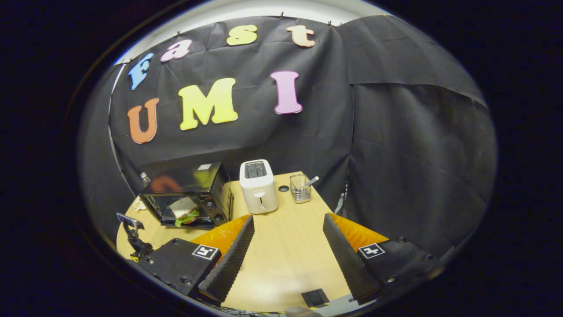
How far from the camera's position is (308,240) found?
1.255 ft

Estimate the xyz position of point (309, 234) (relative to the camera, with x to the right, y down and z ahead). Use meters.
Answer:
(0.084, 0.274, 0.407)

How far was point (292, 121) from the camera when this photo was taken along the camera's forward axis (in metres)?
0.811

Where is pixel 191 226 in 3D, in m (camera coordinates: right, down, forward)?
(-0.359, 0.282, 0.402)

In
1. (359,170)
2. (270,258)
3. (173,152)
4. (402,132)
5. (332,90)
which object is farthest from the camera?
(359,170)

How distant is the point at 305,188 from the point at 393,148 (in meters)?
0.539

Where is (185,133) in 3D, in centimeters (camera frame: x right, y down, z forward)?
(-57.2, -18.8, 66.2)

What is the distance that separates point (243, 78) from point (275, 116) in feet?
1.079

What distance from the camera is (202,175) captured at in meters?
0.450

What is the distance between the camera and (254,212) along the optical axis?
510 mm

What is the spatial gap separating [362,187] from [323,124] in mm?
574

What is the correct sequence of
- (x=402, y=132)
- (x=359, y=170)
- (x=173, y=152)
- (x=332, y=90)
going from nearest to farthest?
1. (x=402, y=132)
2. (x=173, y=152)
3. (x=332, y=90)
4. (x=359, y=170)

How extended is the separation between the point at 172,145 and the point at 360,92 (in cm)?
124.4

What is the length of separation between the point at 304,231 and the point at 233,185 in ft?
1.541

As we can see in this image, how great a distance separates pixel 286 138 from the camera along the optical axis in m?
0.839

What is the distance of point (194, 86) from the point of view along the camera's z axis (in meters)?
0.578

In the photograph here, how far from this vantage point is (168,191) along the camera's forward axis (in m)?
0.356

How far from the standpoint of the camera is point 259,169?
0.555 meters

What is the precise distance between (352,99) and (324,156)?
50.9 centimetres

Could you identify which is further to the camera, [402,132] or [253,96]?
[253,96]

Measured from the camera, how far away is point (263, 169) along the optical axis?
558 mm

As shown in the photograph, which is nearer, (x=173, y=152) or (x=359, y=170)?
(x=173, y=152)

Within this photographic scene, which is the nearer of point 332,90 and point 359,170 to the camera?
point 332,90
